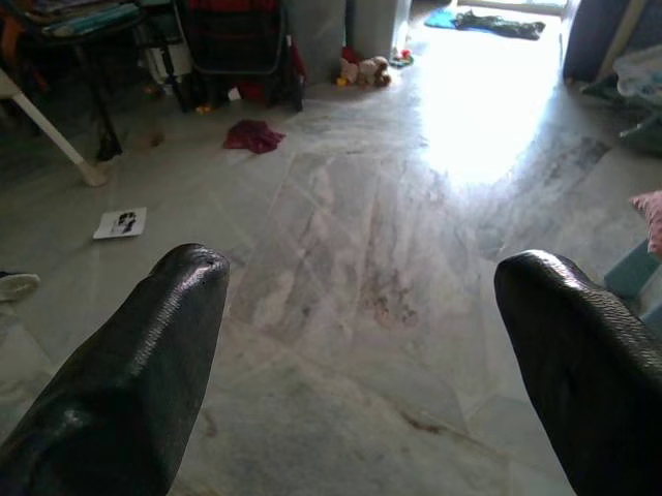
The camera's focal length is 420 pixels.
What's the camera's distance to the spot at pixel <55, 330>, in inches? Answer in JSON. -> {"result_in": 39.6}
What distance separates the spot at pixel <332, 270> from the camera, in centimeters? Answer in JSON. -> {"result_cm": 115.8}
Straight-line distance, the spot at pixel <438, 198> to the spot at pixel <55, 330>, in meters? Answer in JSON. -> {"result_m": 1.134}
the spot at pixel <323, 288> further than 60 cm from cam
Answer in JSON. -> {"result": true}
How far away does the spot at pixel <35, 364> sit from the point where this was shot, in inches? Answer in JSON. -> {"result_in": 37.1}
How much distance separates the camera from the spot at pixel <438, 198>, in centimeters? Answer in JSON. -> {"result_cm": 138.9}
